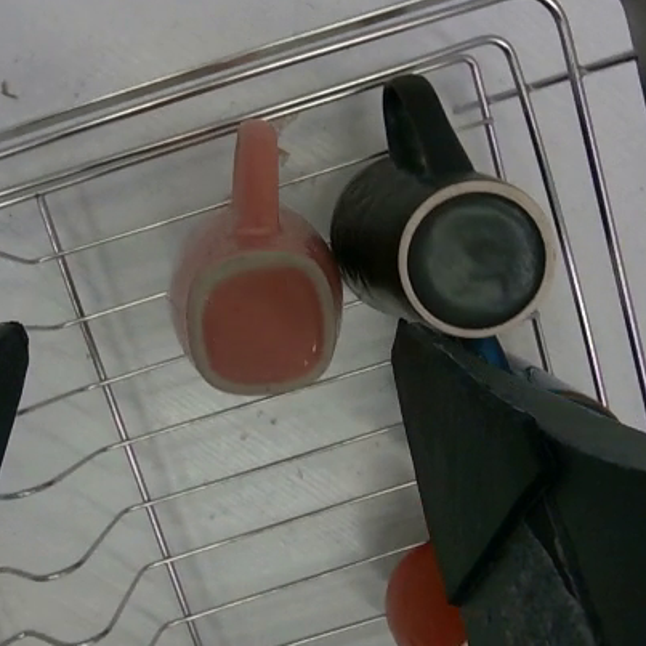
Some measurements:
To move the black mug located at [440, 244] onto the spot of the pink mug located at [257, 281] by the shortest path, which way does it go in the image, left or right?
Left
Which half of the photo would you search to find the black mug located at [440, 244], right or left?
Right
